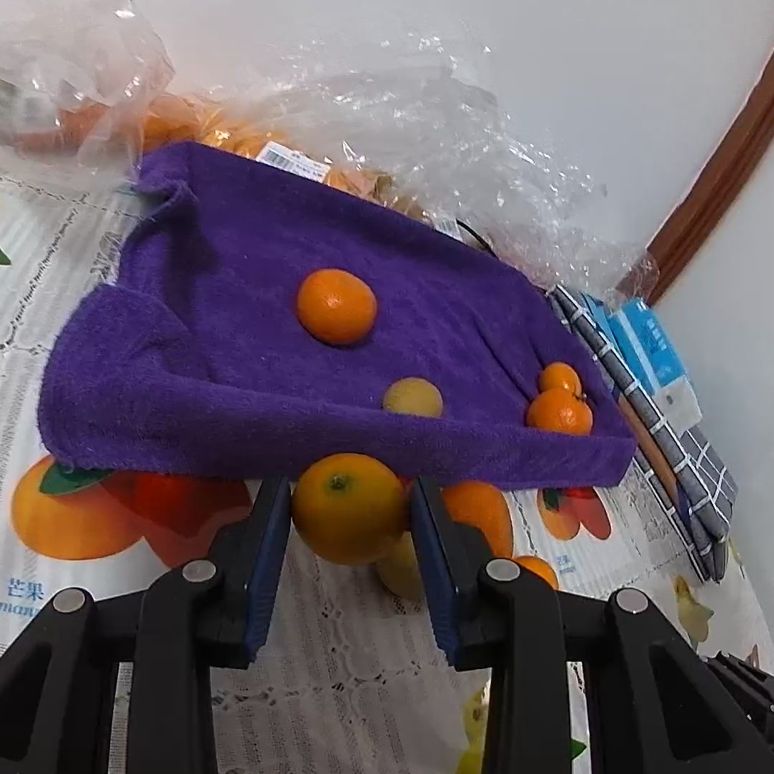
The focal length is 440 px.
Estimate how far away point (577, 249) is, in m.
0.56
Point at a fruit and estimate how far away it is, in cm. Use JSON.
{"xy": [349, 504], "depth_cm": 10.9}
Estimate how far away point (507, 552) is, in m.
0.15
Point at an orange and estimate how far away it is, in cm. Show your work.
Location: (334, 301)
Opposite edges: (299, 289), (372, 325)
Span in pixels = √((372 - 299)² + (325 - 289)²) = 81 px
True span ≈ 4.1 cm
Depth = focal length · true span / span in pixels = 440 · 4.1 / 81 = 22.3 cm
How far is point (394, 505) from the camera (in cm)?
11.2
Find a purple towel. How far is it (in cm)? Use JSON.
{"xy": [186, 365], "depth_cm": 12.9}
